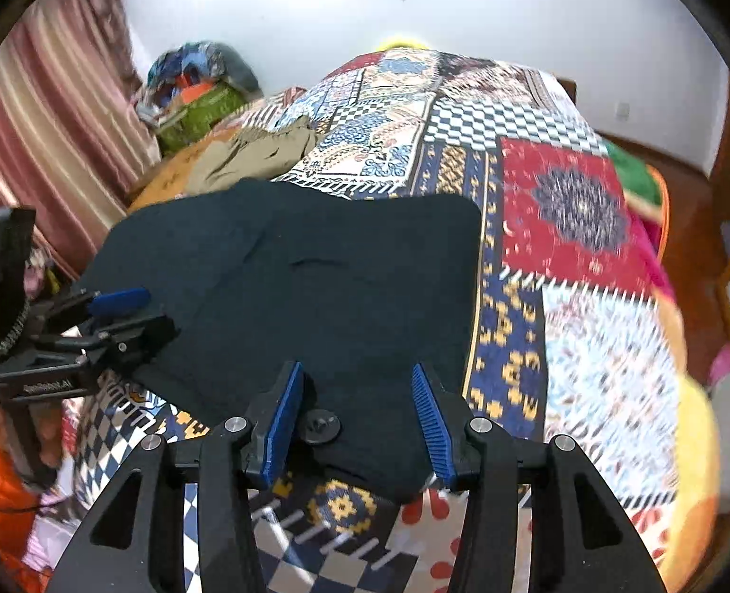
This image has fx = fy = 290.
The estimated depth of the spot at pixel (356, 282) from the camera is 6.6 in.
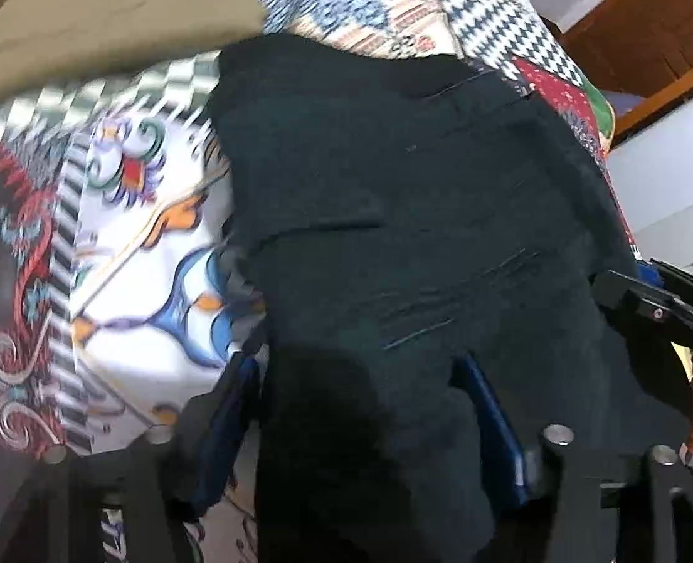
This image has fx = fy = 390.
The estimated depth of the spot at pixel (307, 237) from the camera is 5.1 in.
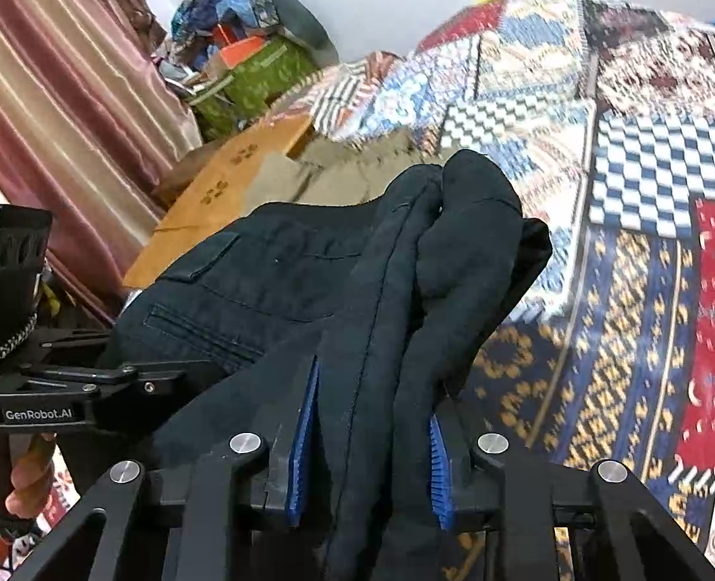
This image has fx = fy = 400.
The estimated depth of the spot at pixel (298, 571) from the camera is 3.2 in.
